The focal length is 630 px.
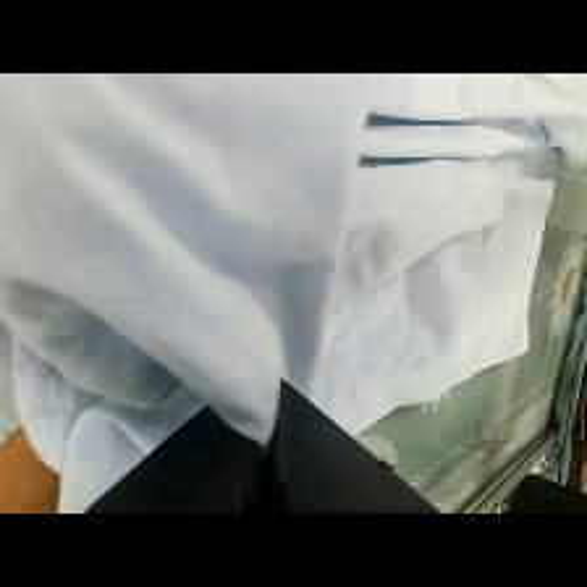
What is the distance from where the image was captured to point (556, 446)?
29.51 inches

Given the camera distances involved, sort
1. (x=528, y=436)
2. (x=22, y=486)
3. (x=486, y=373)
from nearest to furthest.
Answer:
(x=22, y=486) → (x=486, y=373) → (x=528, y=436)

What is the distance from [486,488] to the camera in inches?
23.31

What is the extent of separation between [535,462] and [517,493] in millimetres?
75

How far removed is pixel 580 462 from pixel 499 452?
22.3 centimetres

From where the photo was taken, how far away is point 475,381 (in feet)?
1.653

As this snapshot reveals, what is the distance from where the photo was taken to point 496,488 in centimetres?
60.7

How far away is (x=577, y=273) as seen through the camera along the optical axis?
702mm

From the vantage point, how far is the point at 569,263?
0.664m

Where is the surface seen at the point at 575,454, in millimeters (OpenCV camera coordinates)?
(363, 182, 756)

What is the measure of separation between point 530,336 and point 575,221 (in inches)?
5.38

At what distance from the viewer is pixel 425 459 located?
0.453 m

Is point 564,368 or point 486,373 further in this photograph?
point 564,368

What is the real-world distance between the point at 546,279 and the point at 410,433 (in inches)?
10.84

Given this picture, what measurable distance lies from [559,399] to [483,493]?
0.229 metres

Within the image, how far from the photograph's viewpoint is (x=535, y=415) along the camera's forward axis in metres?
0.687

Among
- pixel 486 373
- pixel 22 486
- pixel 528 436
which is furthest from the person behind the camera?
pixel 528 436

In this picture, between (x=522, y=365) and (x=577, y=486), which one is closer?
(x=522, y=365)

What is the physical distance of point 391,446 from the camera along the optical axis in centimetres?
40.2

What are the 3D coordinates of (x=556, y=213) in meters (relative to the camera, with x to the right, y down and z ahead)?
(0.262, -0.083, 0.582)

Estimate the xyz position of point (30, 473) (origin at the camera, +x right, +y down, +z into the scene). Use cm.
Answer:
(-7.3, 5.1, 18.9)

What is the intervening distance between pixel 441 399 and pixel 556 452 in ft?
1.260
